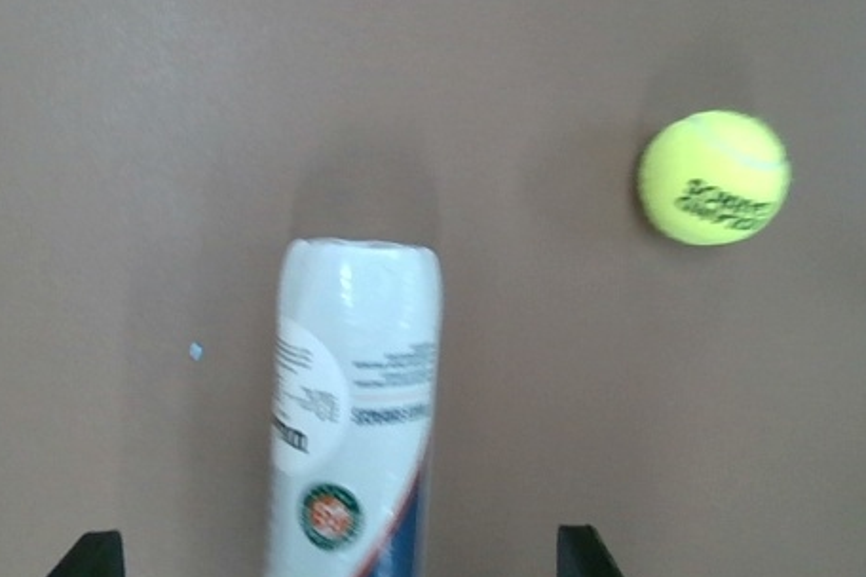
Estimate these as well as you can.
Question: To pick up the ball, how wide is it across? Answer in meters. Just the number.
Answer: 0.072

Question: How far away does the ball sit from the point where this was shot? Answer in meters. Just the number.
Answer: 0.349

